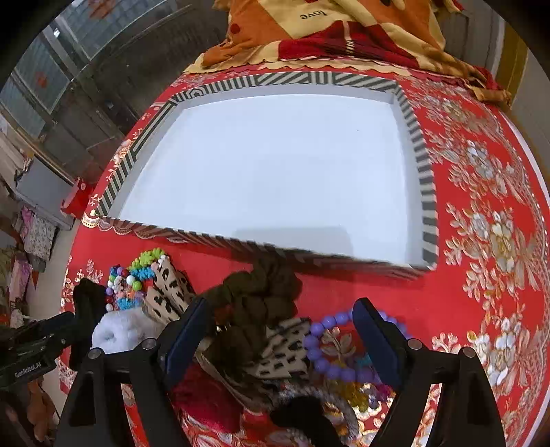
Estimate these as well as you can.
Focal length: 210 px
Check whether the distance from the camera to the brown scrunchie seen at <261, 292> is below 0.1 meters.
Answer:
no
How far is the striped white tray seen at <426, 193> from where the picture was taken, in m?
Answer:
Close to 0.121 meters.
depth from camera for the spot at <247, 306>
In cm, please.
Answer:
I'd say 13.0 centimeters.
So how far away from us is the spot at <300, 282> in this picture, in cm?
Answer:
14.9 centimeters, roughly.
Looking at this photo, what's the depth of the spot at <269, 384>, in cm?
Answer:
11.1 centimeters from the camera.
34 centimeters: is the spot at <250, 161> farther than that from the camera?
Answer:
no
